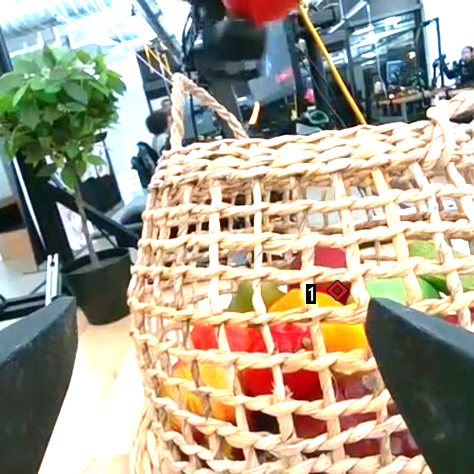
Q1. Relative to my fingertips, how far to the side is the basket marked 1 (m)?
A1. Right 0.070 m

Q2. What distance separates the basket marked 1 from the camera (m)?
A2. Around 0.233 m

